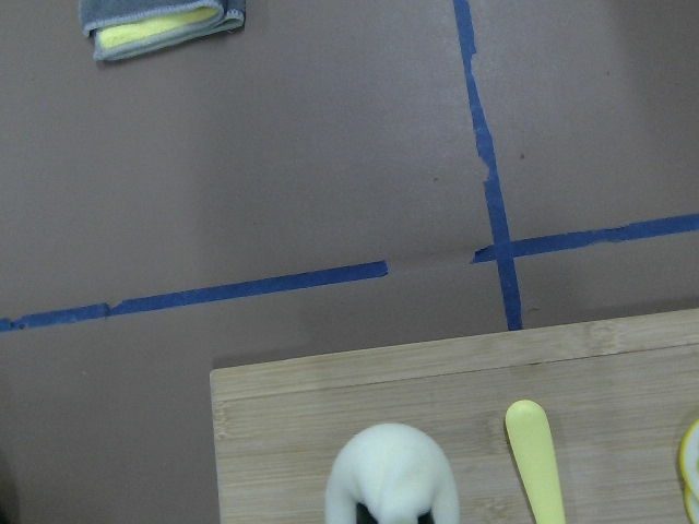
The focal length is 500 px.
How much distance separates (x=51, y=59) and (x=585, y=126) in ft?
1.279

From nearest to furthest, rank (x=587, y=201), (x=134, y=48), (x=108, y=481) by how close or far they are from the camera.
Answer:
1. (x=587, y=201)
2. (x=108, y=481)
3. (x=134, y=48)

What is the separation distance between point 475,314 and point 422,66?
6.59 inches

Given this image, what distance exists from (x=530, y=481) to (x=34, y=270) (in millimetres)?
356

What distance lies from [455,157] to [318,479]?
0.703 ft

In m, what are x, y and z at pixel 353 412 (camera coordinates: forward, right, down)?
(0.297, 0.001, 0.089)

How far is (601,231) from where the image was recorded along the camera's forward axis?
30.2cm

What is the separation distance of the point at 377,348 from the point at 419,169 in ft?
0.386

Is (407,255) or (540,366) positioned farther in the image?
(407,255)

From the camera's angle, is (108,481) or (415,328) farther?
(108,481)

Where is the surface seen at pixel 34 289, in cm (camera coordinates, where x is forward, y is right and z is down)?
(36.2, -22.7, 2.1)

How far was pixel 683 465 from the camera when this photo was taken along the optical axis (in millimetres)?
258

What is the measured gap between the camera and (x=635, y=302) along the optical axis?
0.960 ft

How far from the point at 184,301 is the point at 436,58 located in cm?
23.4

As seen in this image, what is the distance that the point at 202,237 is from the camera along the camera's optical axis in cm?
34.5

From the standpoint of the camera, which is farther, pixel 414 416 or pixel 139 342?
pixel 139 342

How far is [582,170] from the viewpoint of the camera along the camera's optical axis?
0.308 meters

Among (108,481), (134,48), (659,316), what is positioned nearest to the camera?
(659,316)

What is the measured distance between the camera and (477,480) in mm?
280

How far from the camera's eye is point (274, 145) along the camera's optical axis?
34.6 cm

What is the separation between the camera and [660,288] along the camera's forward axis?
29.2 centimetres

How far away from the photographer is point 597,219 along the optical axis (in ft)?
0.994

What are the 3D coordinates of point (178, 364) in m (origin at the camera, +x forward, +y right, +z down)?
(0.336, -0.114, 0.069)
